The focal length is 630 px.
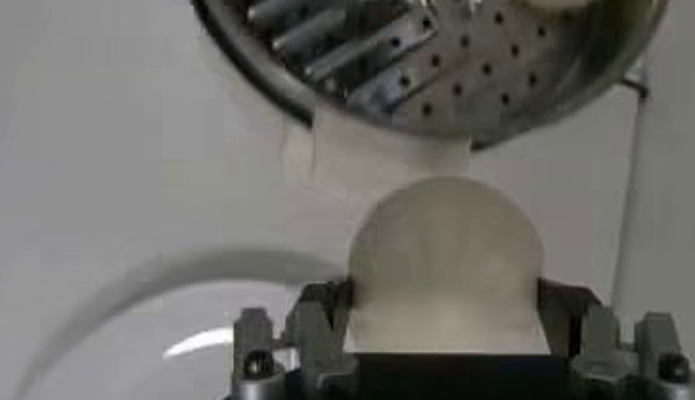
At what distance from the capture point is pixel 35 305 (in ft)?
1.593

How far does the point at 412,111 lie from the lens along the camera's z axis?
1.265 feet

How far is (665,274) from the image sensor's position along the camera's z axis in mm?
553

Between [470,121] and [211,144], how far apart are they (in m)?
0.220

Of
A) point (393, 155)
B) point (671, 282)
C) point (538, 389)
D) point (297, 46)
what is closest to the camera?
point (538, 389)

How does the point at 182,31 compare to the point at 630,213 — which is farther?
the point at 630,213

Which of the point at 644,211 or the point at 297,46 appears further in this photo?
the point at 644,211

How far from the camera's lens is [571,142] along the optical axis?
564 mm

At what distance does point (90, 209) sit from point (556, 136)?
39.5 centimetres

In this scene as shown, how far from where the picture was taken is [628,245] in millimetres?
567

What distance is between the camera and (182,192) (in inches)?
19.90

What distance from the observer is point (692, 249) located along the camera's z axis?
518mm

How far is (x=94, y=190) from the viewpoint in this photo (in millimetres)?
495

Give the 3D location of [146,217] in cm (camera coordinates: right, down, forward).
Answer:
(-15.2, 1.2, 50.0)

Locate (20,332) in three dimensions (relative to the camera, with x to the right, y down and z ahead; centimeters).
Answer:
(-23.2, 9.3, 48.3)

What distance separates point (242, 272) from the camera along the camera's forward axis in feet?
1.675

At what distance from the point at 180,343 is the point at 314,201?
0.145m

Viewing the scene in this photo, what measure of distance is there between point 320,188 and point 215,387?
23.7 centimetres

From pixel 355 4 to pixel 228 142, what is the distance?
0.180m

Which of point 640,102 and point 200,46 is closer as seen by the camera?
point 200,46

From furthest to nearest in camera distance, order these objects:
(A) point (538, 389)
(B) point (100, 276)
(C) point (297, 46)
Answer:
(B) point (100, 276) > (C) point (297, 46) > (A) point (538, 389)

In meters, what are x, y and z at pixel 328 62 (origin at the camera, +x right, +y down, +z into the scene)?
(-0.011, -0.084, 0.378)

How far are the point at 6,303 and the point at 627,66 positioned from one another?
1.478 ft
